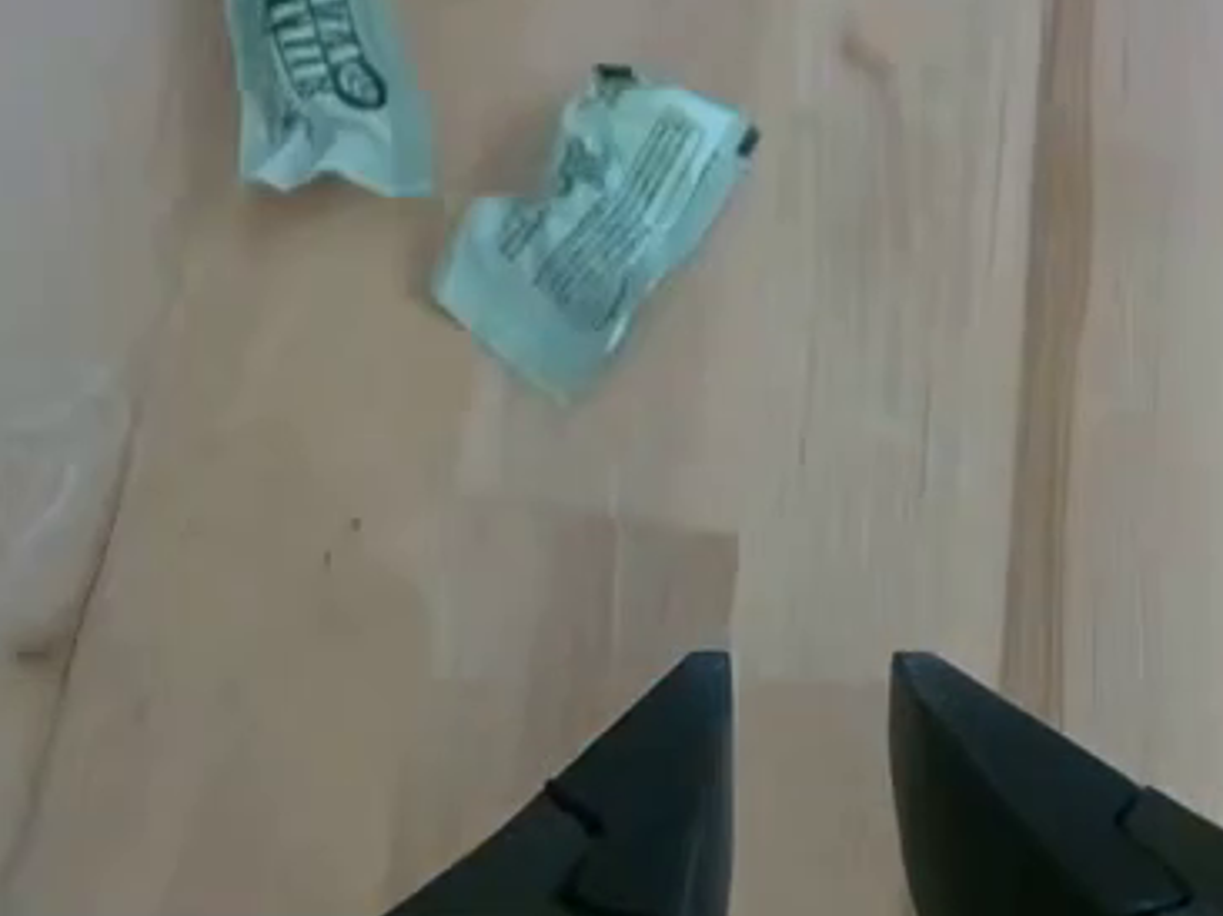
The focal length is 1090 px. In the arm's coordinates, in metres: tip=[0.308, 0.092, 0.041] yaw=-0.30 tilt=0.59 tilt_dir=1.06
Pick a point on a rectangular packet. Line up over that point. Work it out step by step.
Rectangular packet: pixel (332, 108)
Going straight down, the gripper lands at: (749, 731)
Offset right in the image: about -0.063 m
Offset up in the image: about 0.086 m
Image right, in the arm's axes = (cos(yaw), sin(yaw)) = (cos(-0.30), sin(-0.30)) = (0.955, -0.296)
Image up, in the arm's axes = (-sin(yaw), cos(yaw)) = (0.296, 0.955)
Move = offset right * image right + offset up * image up = -0.063 * (0.955, -0.296) + 0.086 * (0.296, 0.955) = (-0.035, 0.101) m
New position = tip + move = (0.308, 0.092) + (-0.035, 0.101) = (0.273, 0.193) m
Length of the move = sqrt((-0.035)^2 + 0.101^2) = 0.107 m
Lined up already (within 0.02 m)? 0.107 >= 0.02, so no
